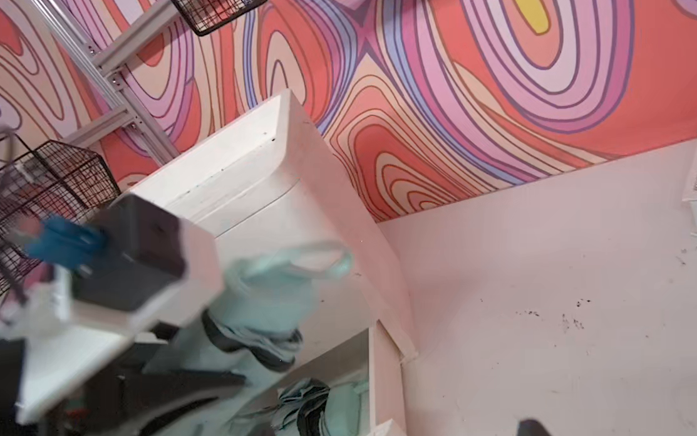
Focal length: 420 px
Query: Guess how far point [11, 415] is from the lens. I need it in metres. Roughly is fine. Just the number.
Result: 0.21
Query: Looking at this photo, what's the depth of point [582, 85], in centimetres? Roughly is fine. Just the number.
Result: 52
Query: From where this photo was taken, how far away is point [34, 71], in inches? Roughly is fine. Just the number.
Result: 31
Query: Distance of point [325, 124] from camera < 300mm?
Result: no
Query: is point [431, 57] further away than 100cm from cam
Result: no
